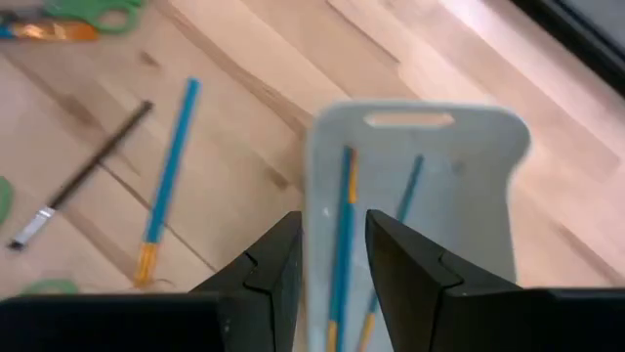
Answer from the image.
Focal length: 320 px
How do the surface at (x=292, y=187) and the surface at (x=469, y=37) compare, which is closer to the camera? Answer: The surface at (x=292, y=187) is in front.
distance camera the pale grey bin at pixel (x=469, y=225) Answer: 24.9 centimeters from the camera.
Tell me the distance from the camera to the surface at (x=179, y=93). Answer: Its depth is about 25.6 centimeters.
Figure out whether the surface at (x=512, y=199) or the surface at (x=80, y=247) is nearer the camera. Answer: The surface at (x=80, y=247) is closer.
